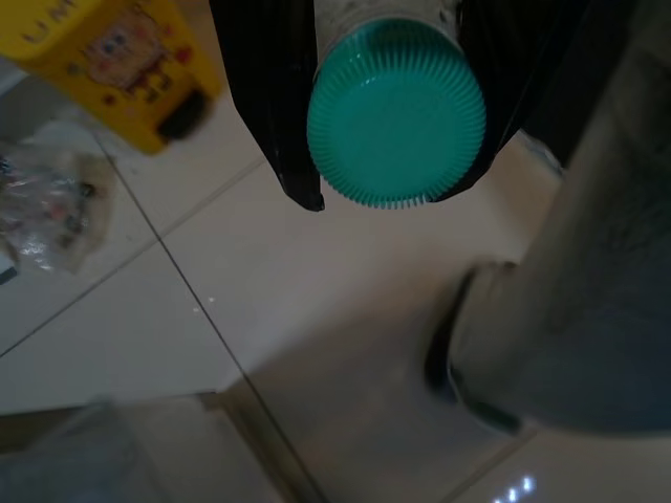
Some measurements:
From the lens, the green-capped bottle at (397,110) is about 6.5 centimeters away.
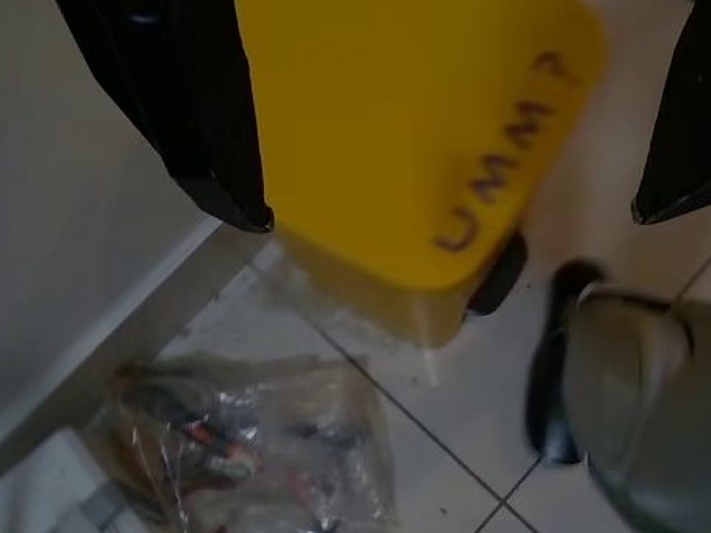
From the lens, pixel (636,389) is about 24.0 centimeters away.
